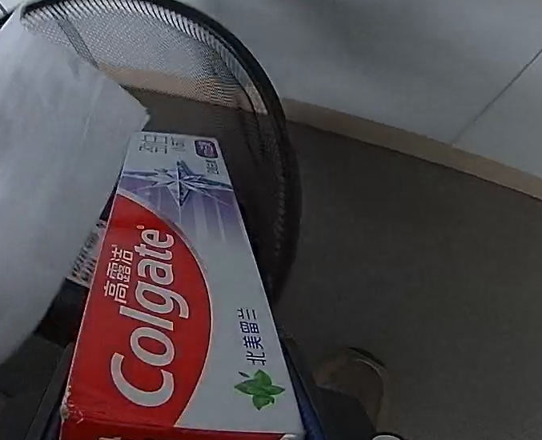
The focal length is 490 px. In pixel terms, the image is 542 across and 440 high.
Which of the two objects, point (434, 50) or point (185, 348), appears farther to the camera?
point (434, 50)

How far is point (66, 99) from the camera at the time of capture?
8.18 inches

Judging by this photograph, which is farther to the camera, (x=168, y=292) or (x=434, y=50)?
(x=434, y=50)

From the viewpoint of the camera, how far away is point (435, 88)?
0.381 metres

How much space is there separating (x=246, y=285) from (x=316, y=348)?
407mm

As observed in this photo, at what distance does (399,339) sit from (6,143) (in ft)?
1.509

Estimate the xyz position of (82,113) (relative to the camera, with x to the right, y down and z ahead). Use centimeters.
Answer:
(-8.5, -5.0, 21.1)

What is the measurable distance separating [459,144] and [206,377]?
44.3 cm

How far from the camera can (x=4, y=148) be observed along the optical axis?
19.6 cm

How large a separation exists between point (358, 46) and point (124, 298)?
0.969ft

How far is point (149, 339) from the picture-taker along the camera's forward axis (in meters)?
0.111

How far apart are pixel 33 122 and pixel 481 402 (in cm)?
55.5

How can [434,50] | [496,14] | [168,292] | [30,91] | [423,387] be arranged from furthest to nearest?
[423,387], [434,50], [496,14], [30,91], [168,292]

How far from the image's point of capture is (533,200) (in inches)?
22.08

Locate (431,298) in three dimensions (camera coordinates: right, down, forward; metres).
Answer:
(0.186, 0.088, 0.543)

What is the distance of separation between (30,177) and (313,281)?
380mm

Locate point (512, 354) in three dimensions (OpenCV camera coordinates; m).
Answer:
(0.303, 0.158, 0.540)

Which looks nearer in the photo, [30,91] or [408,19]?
[30,91]

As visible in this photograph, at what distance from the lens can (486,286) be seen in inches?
21.60

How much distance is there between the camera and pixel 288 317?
53.1 centimetres

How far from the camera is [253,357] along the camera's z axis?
4.50 inches

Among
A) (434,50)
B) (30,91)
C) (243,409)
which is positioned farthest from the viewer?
(434,50)

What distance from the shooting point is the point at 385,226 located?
551 mm
